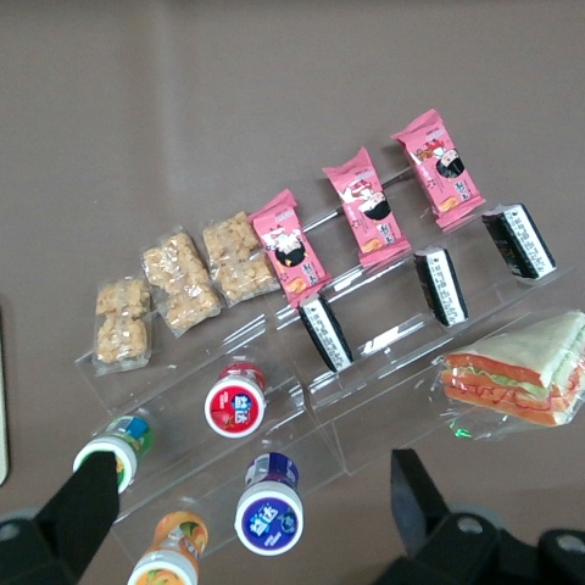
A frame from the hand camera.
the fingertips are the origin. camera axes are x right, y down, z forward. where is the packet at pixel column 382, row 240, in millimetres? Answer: (115, -112, 371)
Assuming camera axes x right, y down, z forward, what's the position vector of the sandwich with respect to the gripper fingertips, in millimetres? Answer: (193, 6, 195)
